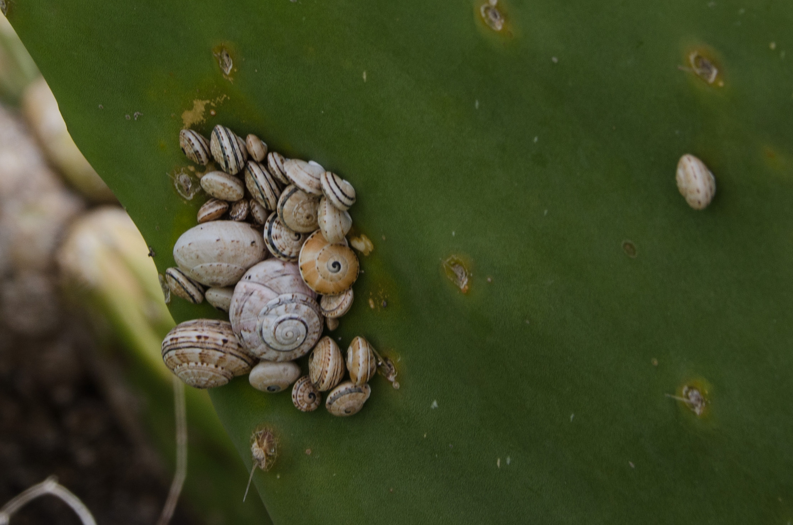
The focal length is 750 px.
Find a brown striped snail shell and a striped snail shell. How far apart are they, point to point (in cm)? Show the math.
Brown striped snail shell: at (204, 353), depth: about 14.0 cm
Striped snail shell: at (275, 311), depth: about 13.6 cm
Offset across the image: about 1.6 cm
Depth offset = 14.0 - 13.6 = 0.4 cm
Straight-line distance = sqrt(offset across the image^2 + depth offset^2) = sqrt(1.6^2 + 0.4^2) = 1.6 cm
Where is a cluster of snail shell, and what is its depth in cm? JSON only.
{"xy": [267, 277], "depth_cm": 13.9}
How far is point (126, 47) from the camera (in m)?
0.140
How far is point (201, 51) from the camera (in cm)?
13.7
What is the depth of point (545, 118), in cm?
12.3
